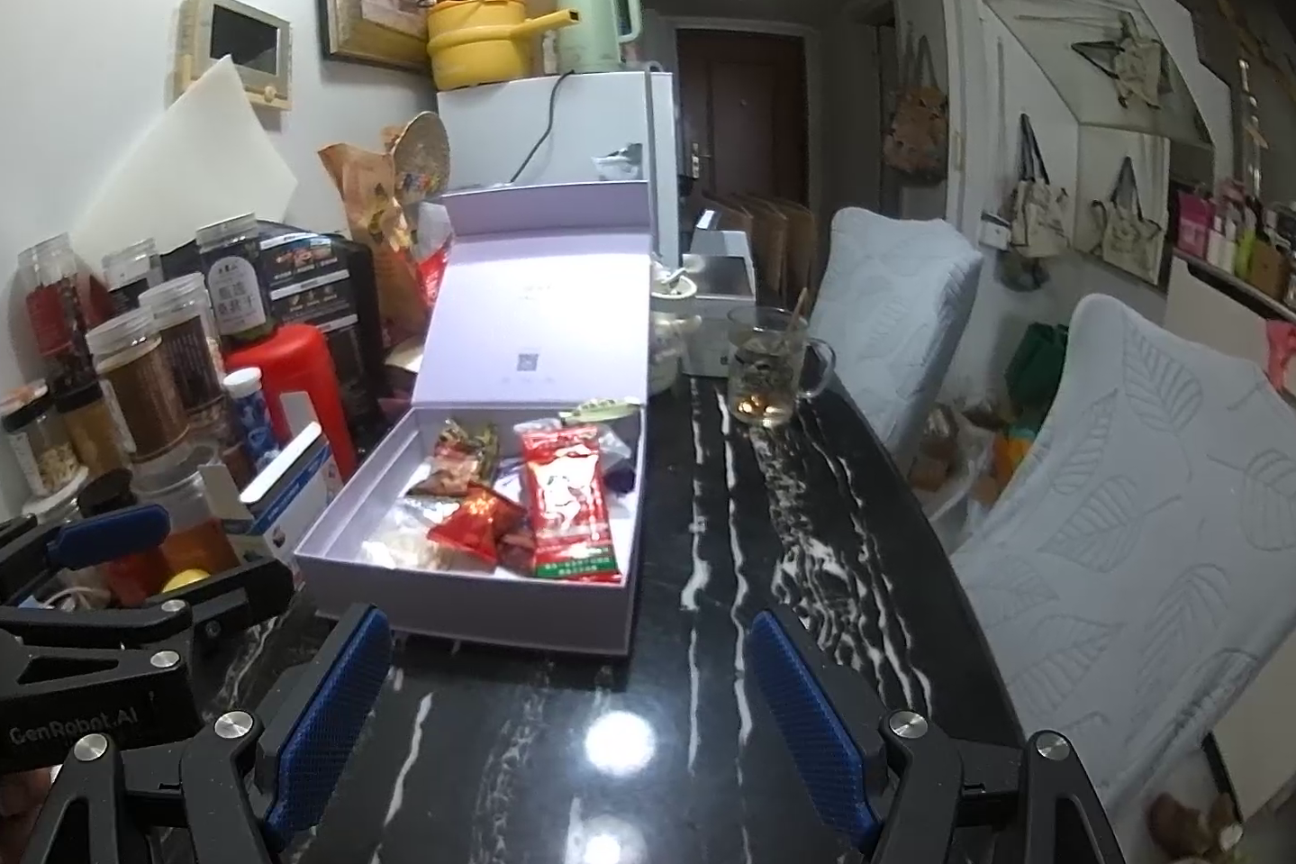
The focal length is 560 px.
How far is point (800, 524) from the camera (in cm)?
41.8
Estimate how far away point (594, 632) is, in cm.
31.8
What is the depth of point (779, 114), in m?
3.148
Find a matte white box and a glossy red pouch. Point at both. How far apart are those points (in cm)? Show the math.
Matte white box: pixel (539, 319), depth: about 52.7 cm
Glossy red pouch: pixel (570, 526), depth: about 38.5 cm
Difference across the image: about 18.4 cm
Depth difference = 52.7 - 38.5 = 14.2 cm
Straight-line distance = sqrt(difference across the image^2 + depth difference^2) = sqrt(18.4^2 + 14.2^2) = 23.2 cm
